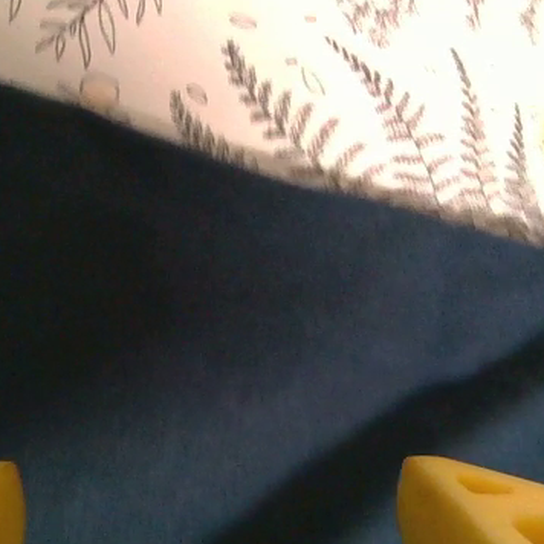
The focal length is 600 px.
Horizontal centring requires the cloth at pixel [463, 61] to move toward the left.
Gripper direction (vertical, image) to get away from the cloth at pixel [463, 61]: down.
